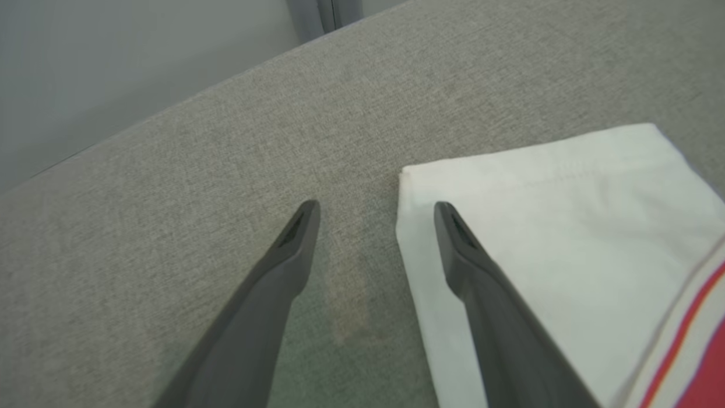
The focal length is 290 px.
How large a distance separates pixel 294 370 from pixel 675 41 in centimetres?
24.0

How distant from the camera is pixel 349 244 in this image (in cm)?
11.2

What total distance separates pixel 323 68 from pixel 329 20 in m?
0.359

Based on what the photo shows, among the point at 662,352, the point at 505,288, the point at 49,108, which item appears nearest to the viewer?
the point at 505,288

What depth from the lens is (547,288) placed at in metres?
0.106

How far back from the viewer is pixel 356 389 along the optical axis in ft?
0.329

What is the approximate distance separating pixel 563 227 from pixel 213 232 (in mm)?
141

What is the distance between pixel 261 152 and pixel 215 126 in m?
0.028

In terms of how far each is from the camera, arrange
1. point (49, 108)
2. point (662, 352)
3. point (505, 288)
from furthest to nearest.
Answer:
point (49, 108) > point (662, 352) > point (505, 288)

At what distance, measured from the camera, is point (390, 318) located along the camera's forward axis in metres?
0.105

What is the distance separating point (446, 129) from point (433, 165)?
19mm

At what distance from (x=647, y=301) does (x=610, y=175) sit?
0.051m

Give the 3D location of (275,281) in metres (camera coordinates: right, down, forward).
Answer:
(-0.023, 0.020, 0.076)

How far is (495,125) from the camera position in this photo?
0.405ft

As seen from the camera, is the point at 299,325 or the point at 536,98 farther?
the point at 536,98

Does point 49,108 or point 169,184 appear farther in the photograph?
point 49,108

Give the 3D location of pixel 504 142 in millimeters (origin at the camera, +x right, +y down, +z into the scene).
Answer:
(62, -27, 121)

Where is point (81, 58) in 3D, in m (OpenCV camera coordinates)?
(-0.341, -0.176, 0.323)

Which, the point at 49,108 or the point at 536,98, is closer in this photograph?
the point at 536,98

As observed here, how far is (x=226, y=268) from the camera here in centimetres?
11.2

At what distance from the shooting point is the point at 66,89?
0.346 metres

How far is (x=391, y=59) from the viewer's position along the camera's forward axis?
13.7 centimetres

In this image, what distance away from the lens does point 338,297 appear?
0.107 metres
